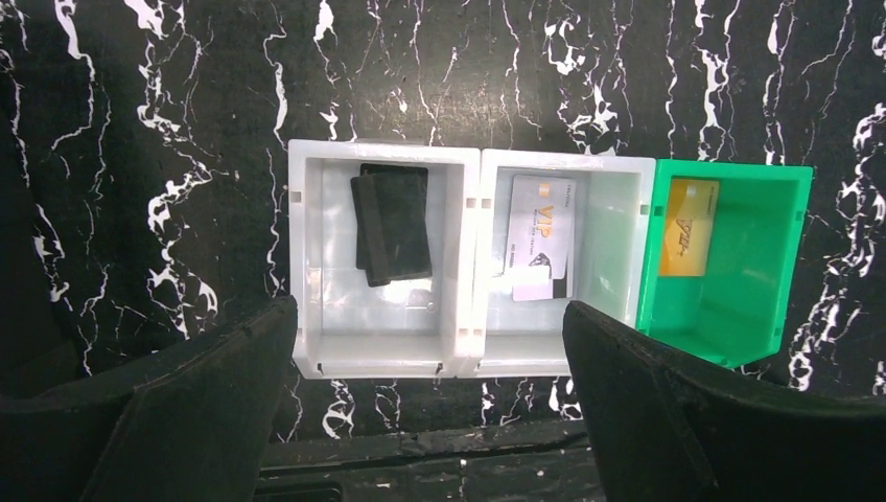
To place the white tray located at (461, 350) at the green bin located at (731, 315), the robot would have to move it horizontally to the right in the image.
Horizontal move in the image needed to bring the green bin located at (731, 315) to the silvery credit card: left.
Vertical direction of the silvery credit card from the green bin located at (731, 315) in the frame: up
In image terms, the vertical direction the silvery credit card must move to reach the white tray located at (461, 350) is down.
